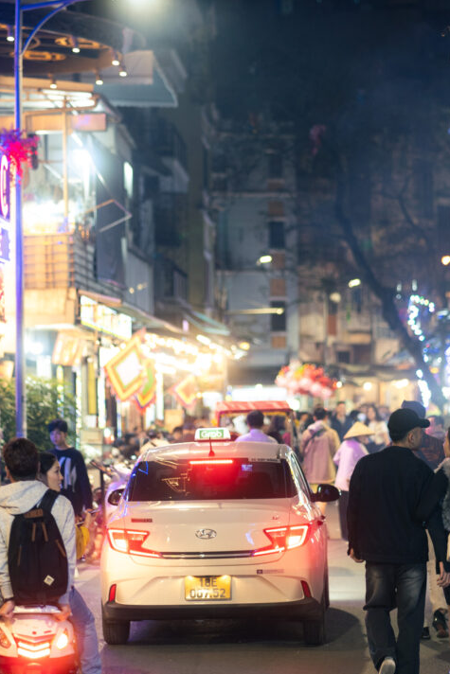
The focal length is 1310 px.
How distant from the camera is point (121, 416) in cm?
4105

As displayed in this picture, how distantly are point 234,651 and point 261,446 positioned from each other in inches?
74.3

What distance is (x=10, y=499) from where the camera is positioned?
24.7 ft

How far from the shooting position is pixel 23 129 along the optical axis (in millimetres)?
26209

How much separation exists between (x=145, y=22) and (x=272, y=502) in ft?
137

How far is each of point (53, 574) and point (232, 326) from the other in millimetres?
69896

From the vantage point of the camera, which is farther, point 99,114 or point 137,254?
point 137,254

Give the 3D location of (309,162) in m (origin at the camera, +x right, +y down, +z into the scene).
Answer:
(3.23, -6.70, 50.01)

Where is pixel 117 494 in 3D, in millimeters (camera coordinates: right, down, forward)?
(-947, 1381, 11488)

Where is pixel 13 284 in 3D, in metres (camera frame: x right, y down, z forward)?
(-4.11, -1.02, 25.36)

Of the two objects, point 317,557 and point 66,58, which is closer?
point 317,557

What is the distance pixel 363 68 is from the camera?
53104 mm

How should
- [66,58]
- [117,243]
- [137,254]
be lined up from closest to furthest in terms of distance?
[66,58], [117,243], [137,254]

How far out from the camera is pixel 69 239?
87.2 ft

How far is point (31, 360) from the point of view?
29796mm

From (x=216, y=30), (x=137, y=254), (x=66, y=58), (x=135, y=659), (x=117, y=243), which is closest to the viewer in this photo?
(x=135, y=659)

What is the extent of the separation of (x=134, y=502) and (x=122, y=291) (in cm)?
2633

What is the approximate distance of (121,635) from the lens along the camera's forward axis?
10.7m

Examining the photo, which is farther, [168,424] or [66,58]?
[168,424]

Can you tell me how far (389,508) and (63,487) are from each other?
254 inches

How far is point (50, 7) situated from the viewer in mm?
21592

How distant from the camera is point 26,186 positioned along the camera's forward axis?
88.7 ft

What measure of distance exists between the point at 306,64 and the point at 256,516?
3922cm
